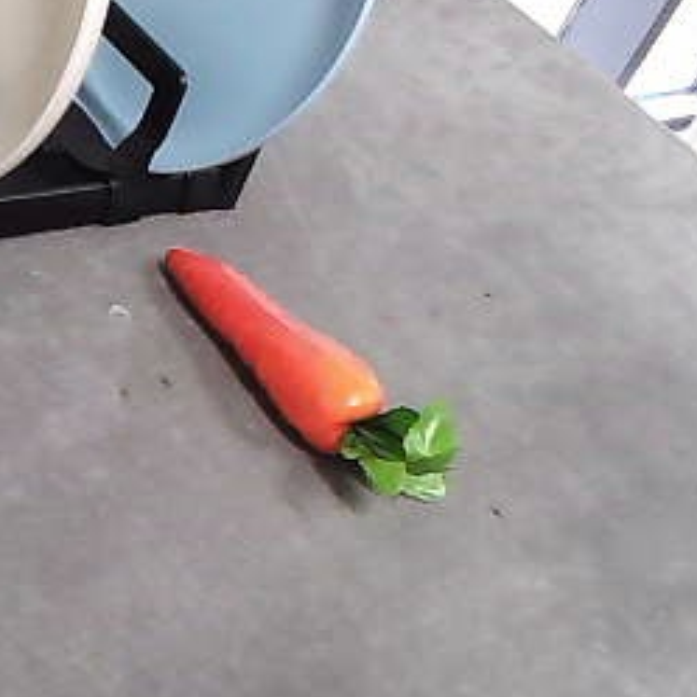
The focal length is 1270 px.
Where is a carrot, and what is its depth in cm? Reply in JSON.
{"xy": [323, 384], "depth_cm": 54.8}
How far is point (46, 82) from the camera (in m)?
0.493
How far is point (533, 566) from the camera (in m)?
0.574
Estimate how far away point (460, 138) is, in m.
0.843
